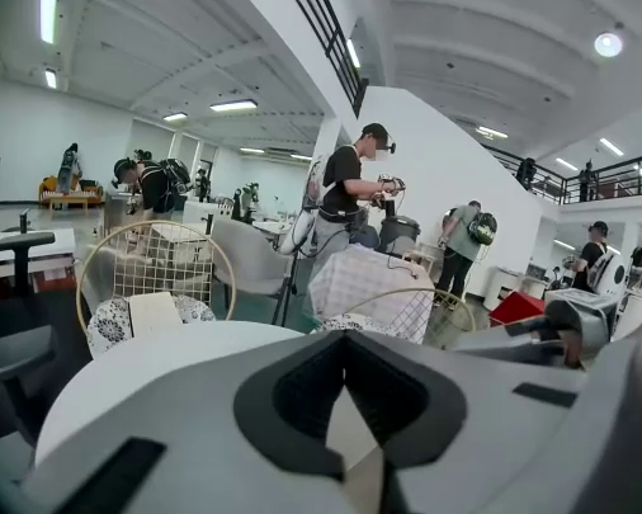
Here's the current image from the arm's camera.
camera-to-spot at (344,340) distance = 0.1 m
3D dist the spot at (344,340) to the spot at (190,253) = 1.7 m
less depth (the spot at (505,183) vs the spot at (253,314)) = the spot at (253,314)
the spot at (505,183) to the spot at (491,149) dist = 2.1 m
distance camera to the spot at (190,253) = 1.5 m
